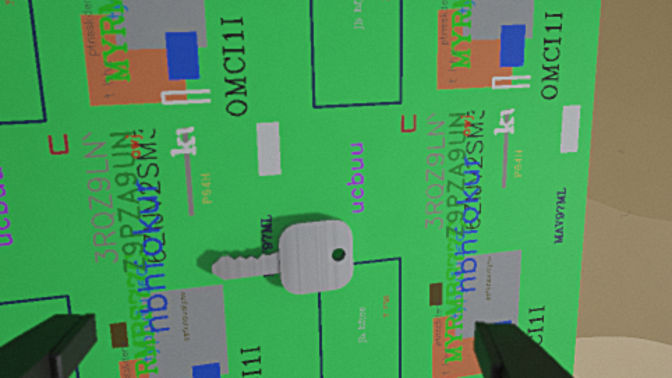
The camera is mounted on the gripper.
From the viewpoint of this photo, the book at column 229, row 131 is 7 inches away.
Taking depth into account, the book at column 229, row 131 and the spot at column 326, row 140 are 1 inch apart.
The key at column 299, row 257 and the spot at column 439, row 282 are 2 inches apart.
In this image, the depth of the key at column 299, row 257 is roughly 7 inches.
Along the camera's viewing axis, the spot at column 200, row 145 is 7 inches out.
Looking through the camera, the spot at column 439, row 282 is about 8 inches away.
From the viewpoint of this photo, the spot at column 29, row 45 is 6 inches away.
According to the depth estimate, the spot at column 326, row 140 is 7 inches from the camera.
